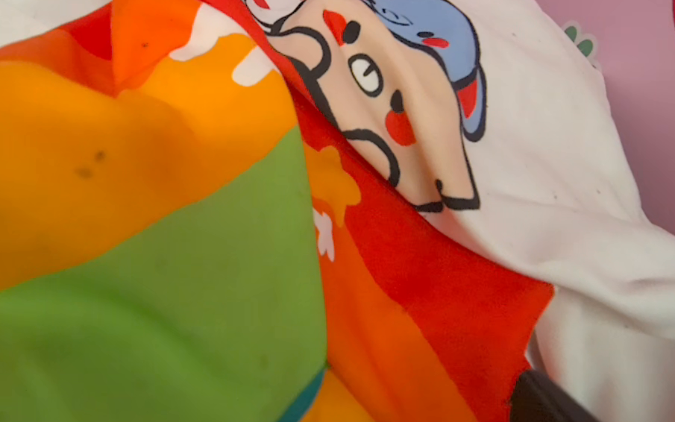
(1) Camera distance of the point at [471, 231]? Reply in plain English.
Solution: 14.9 cm from the camera.
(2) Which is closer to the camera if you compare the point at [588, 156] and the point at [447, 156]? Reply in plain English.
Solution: It looks like the point at [447, 156] is nearer.
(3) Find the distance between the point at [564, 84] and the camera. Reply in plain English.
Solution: About 23.0 cm.
